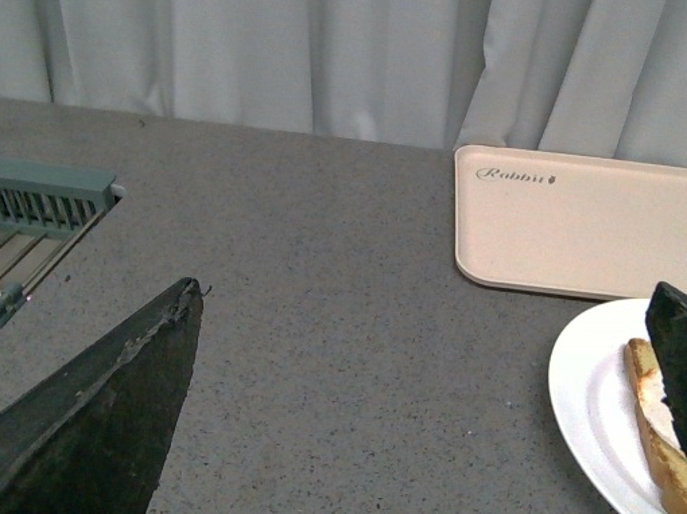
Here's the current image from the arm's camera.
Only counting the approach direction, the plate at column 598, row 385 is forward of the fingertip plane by 20 centimetres.
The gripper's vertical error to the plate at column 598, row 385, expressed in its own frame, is 26 centimetres down.
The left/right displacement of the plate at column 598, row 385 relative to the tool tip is 16 centimetres right.
